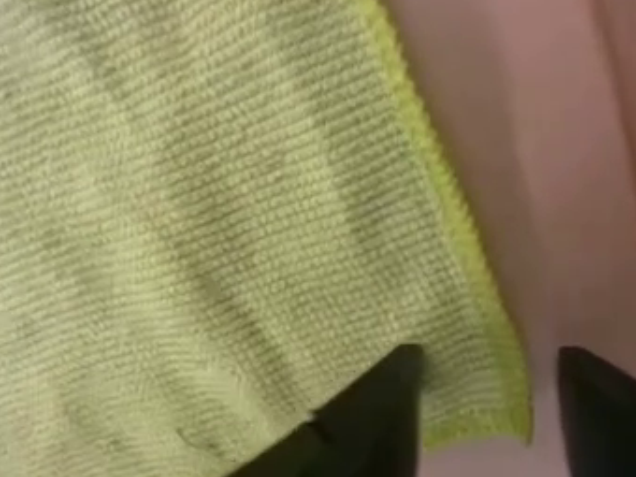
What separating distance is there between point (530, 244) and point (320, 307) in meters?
0.041

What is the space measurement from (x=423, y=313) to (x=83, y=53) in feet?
0.244

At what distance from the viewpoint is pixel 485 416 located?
112 millimetres

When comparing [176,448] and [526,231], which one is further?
[176,448]

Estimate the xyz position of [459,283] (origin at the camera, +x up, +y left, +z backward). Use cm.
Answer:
(-0.8, -2.5, -10.5)

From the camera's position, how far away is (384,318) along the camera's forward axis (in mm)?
114

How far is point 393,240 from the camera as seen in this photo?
0.359 feet

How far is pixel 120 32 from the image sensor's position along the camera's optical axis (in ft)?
0.367

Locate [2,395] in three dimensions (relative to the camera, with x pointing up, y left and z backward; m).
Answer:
(-0.033, 0.064, -0.138)

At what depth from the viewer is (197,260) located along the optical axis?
0.397 ft

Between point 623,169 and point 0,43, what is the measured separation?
110mm

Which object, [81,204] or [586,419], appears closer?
[586,419]

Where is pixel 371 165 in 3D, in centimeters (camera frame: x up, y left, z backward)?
(1.3, -1.0, -10.6)

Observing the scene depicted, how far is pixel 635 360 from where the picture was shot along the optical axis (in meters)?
0.102

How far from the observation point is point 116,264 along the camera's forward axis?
0.126 meters

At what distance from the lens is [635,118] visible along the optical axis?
92mm

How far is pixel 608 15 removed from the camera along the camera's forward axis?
0.090m

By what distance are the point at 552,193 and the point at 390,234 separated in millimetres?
30

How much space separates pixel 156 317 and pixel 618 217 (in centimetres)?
9.0

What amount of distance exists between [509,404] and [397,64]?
65 millimetres

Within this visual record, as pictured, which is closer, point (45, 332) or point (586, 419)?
point (586, 419)
